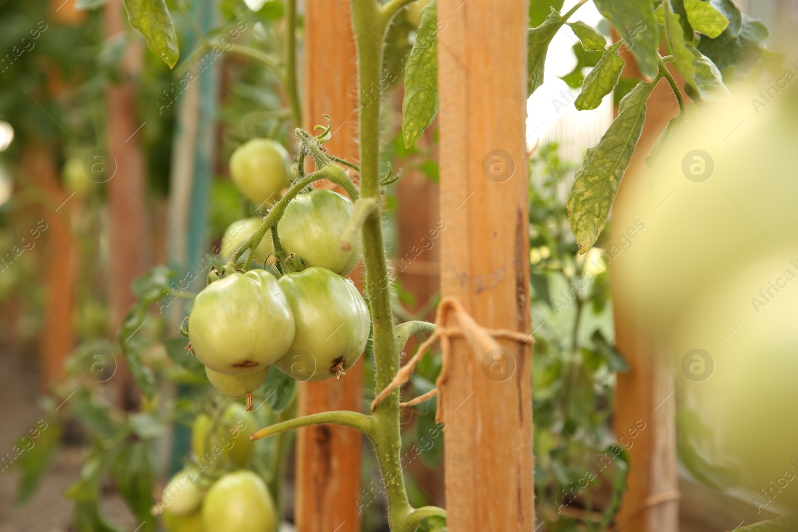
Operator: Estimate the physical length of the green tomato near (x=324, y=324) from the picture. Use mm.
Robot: ~58 millimetres
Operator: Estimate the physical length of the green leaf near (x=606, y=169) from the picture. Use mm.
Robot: ~102 millimetres
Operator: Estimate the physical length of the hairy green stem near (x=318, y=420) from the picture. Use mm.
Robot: ~65 millimetres
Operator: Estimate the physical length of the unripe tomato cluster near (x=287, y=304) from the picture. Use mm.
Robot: ~126 millimetres
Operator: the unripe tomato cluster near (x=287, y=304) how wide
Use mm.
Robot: ~83 millimetres
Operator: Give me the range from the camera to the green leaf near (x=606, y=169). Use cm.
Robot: ~48.2 centimetres
